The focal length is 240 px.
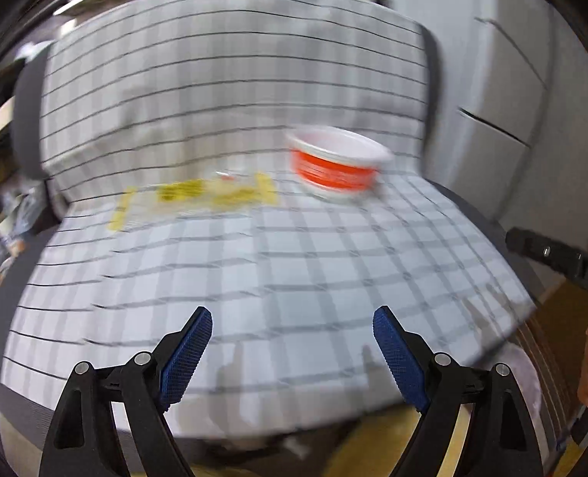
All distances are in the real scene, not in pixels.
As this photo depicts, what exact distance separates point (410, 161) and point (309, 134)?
216 millimetres

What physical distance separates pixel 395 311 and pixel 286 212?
0.166 metres

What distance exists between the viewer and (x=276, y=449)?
0.105m

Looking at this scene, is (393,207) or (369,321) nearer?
(369,321)

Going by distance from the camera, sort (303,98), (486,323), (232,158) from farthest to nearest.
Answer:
(232,158) > (303,98) > (486,323)

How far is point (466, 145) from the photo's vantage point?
42.0 centimetres

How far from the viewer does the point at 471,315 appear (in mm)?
187

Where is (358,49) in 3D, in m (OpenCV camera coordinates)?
(0.106, -0.311, 0.286)

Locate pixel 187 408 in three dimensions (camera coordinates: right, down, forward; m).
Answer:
(-0.071, 0.112, 0.116)

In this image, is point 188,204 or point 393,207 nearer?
point 188,204

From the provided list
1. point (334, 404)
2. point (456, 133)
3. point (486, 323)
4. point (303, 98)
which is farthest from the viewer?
point (456, 133)

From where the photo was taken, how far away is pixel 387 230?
0.918 ft

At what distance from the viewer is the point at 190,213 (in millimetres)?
274

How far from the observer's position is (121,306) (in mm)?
171

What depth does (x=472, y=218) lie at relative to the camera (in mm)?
319

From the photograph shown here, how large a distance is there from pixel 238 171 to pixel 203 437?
0.351 metres

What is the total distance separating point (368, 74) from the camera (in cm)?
31.2

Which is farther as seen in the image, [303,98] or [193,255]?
[303,98]

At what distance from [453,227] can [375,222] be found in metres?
0.133

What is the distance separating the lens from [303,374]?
5.71 inches

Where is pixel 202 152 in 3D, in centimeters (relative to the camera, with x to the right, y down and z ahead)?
(-13.5, -13.0, 32.0)

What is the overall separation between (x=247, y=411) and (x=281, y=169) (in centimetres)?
34.3

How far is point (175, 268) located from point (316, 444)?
19.2 centimetres
